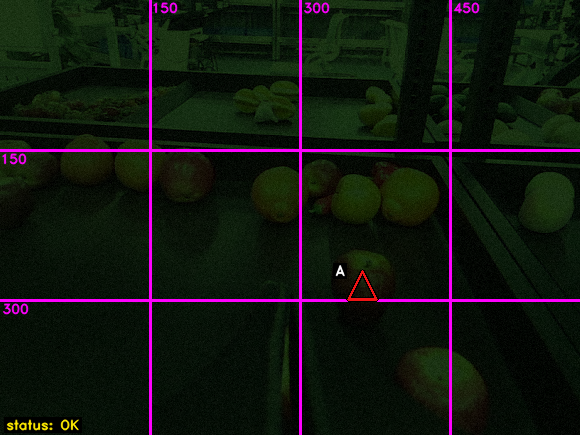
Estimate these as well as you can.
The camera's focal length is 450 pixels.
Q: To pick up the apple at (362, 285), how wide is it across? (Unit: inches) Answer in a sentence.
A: My estimate is 2.8 inches.
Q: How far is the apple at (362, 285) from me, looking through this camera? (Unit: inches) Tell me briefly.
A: Maybe 19.4 inches.
